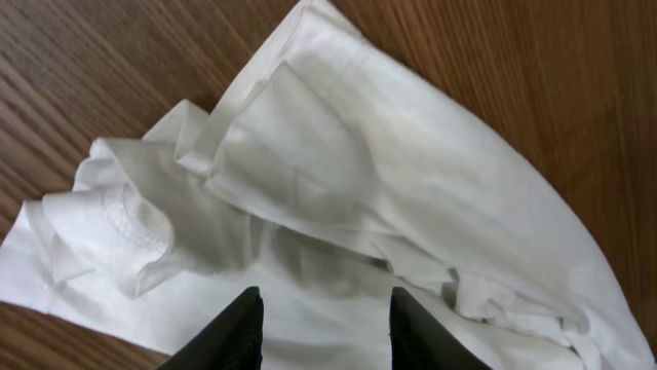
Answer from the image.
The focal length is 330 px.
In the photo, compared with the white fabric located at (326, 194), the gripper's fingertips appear lower.
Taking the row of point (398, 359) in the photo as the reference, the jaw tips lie above it.
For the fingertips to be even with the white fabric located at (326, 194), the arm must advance 46 mm.
